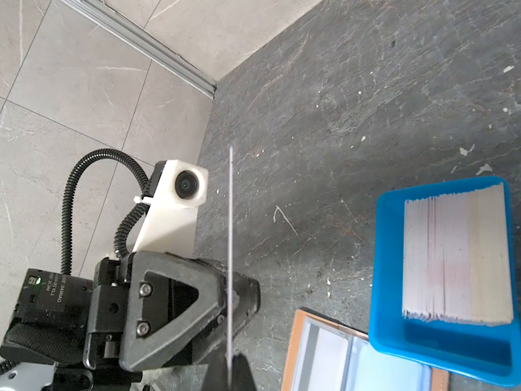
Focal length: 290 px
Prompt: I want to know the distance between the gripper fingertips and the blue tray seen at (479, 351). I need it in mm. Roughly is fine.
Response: 234 millimetres

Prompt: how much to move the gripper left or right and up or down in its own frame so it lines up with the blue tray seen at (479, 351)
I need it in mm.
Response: right 187 millimetres; down 107 millimetres

